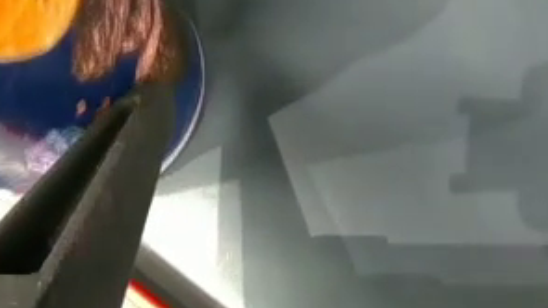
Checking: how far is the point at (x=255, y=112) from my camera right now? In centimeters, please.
15.9 centimeters
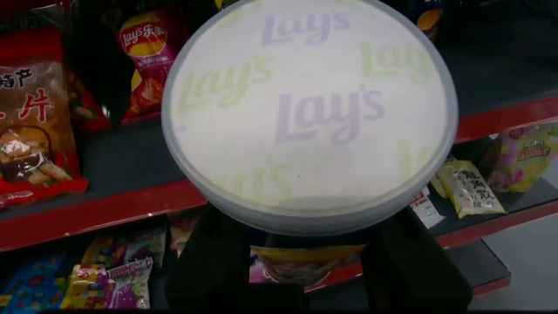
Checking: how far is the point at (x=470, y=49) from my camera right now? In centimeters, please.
59.6 centimeters
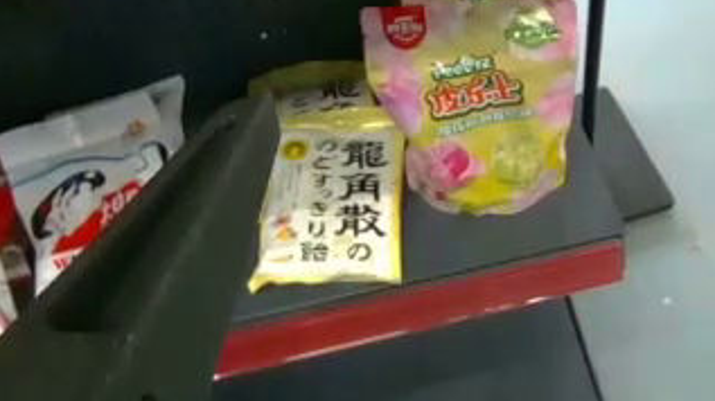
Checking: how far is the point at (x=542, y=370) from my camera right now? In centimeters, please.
99.7 centimeters
